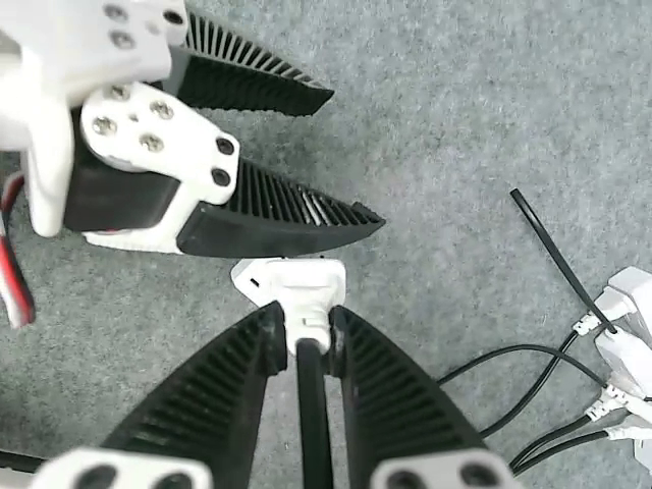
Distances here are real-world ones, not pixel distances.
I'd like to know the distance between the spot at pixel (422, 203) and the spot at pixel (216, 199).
About 18.9 cm.
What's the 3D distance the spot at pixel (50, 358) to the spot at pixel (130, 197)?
Just about 18.7 cm.
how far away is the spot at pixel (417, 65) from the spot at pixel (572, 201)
Looks like 14.2 cm.
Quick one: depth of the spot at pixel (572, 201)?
That's 31.3 cm.
